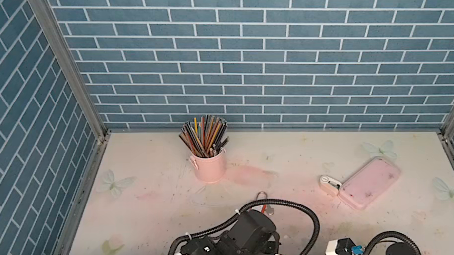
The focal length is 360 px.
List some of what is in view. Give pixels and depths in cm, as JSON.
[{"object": "red padlock", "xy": [266, 209], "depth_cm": 103.8}, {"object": "white small device", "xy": [324, 179], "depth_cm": 108.0}, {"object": "coloured pencils bundle", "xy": [205, 136], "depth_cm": 105.4}, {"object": "pink case", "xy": [367, 185], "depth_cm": 108.2}, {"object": "pink pencil cup", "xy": [208, 170], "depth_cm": 104.3}]
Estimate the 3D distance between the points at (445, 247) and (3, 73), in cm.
116.1
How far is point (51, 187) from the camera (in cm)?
98.3
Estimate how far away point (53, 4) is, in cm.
93.2
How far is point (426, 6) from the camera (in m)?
0.942
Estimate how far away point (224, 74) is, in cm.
109.9
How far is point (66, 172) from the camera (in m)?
1.064
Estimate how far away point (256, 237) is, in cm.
61.9
